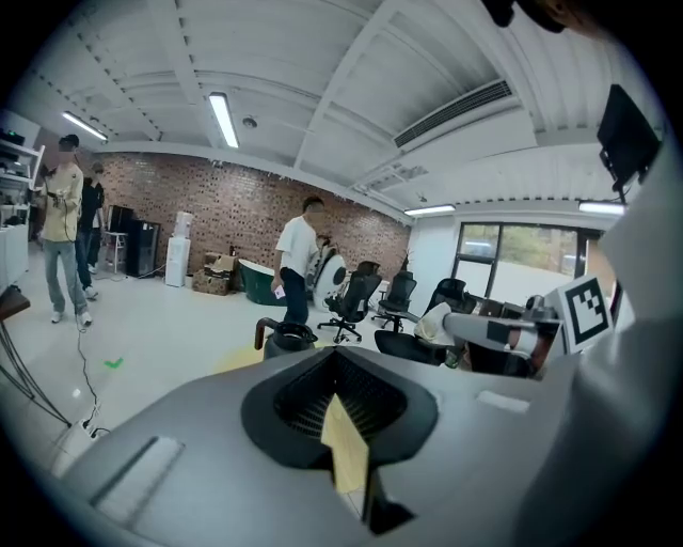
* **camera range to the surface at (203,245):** 2.51 m.
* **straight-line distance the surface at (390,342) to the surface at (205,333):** 1.94 m.
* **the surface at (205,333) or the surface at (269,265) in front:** The surface at (205,333).
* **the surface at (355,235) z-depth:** 3.81 m.
